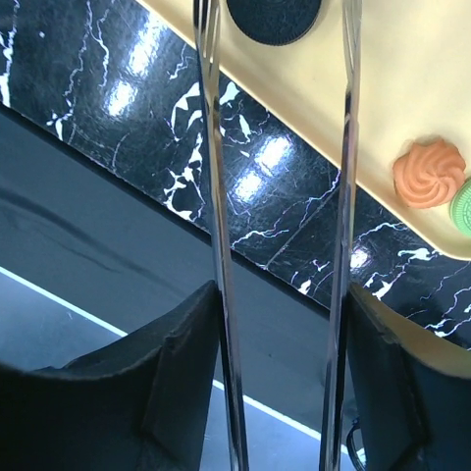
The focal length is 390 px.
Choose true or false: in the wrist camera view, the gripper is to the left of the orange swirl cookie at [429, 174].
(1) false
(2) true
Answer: 2
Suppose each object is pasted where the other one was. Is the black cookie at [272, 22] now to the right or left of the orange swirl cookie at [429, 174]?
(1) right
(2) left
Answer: 1
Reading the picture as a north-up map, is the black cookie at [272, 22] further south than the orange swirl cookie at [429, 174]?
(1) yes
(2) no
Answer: 2
